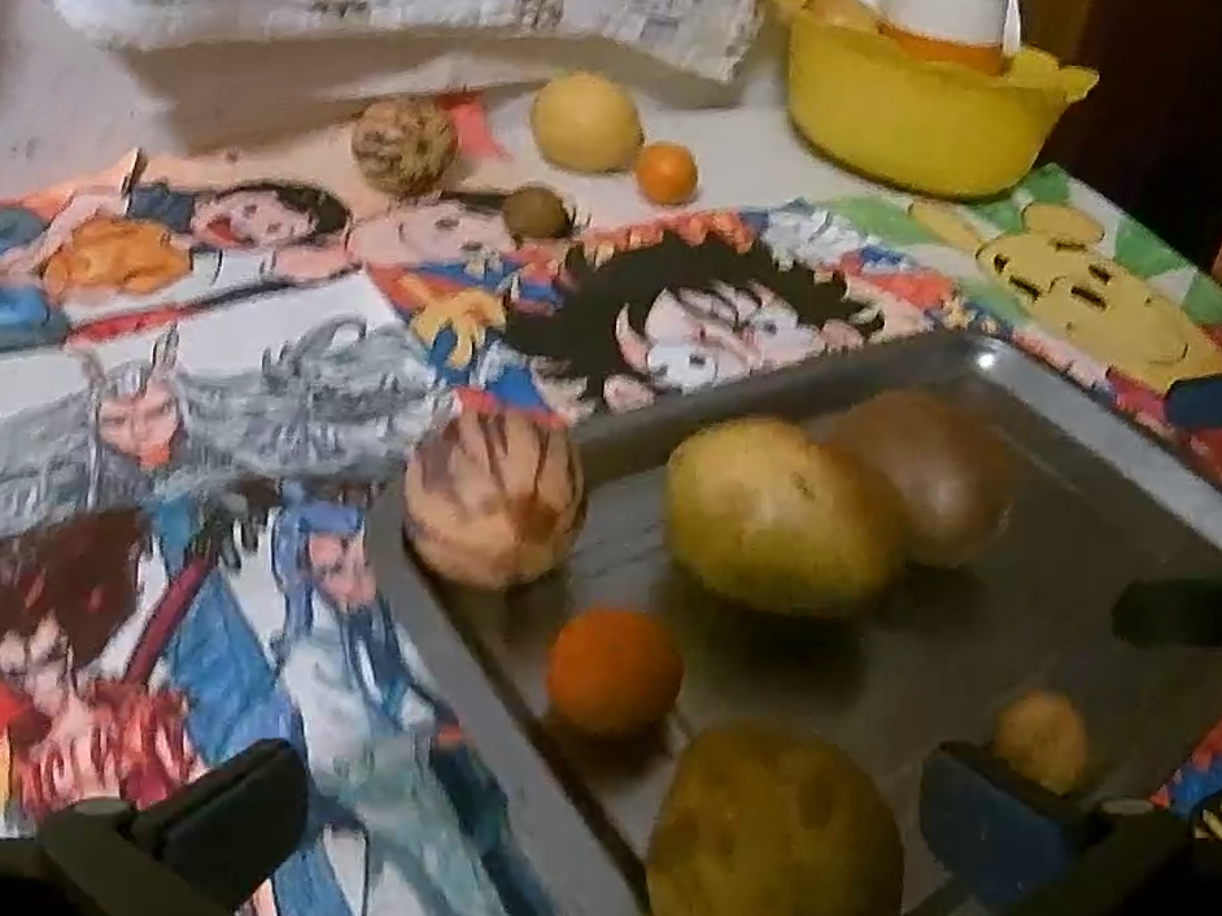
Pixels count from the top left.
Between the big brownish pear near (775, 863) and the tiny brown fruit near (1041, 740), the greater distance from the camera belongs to the tiny brown fruit.
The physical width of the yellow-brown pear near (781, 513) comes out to 70 millimeters.
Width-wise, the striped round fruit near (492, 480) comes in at 50 millimeters.
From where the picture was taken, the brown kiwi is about 278 millimeters away.
